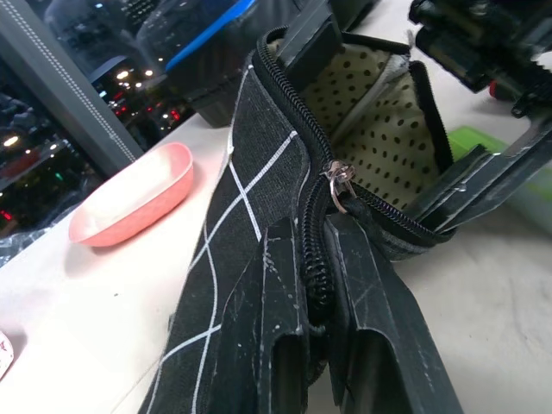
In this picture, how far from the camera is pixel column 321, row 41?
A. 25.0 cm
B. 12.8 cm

B

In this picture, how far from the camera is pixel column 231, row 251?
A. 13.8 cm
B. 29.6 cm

A

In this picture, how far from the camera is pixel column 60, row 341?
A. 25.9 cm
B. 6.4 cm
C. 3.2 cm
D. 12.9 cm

A

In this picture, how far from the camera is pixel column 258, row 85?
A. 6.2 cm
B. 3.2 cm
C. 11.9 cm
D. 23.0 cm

C

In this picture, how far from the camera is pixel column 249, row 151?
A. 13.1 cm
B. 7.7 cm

A

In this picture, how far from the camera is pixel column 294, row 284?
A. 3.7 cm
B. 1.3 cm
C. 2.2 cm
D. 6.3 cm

D

